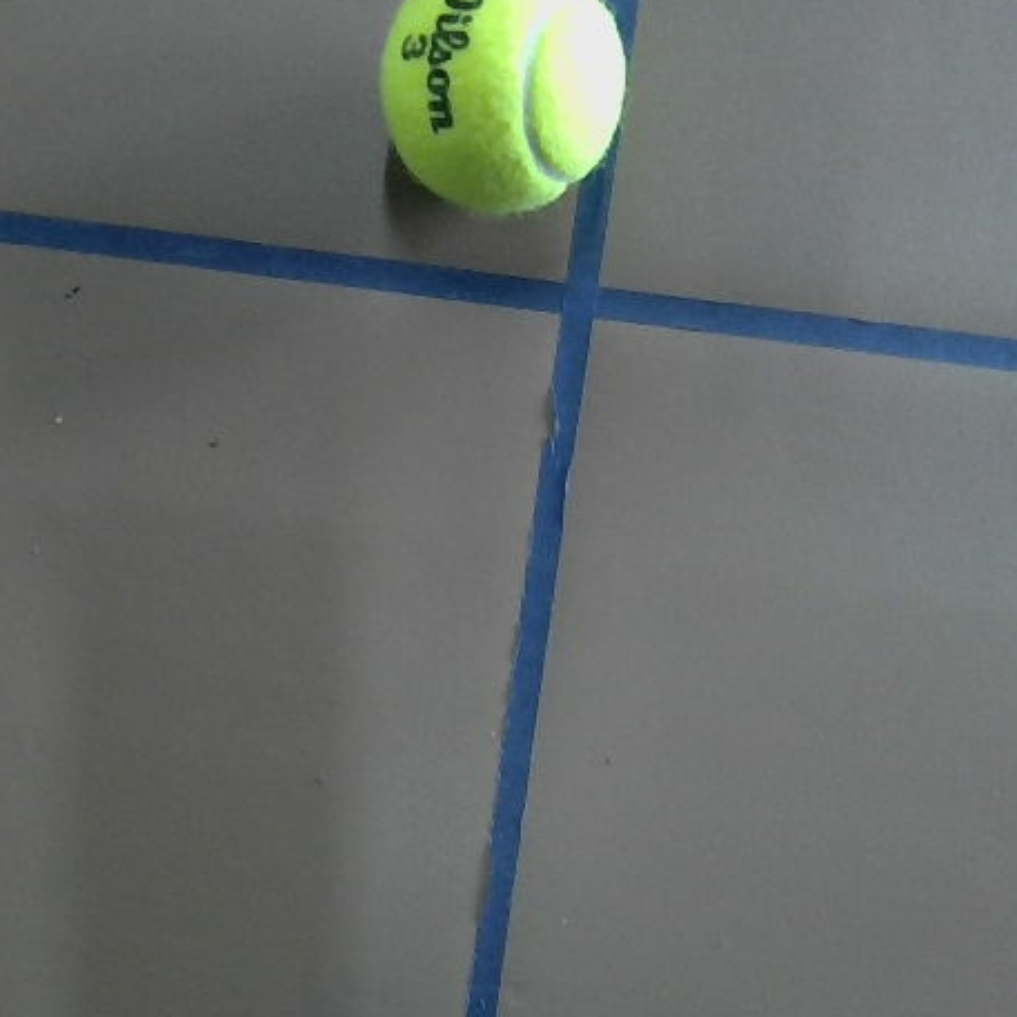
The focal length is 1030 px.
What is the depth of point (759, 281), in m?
0.322
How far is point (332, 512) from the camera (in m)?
0.330
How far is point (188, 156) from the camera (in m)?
0.322
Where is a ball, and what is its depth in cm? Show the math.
Location: (501, 65)
Endpoints: (381, 82), (624, 82)
Span in the image = 624 − 381 = 243 px
Actual span ≈ 6.4 cm
Depth = focal length × actual span ÷ span in the image = 1030 × 6.4 ÷ 243 = 27.1 cm
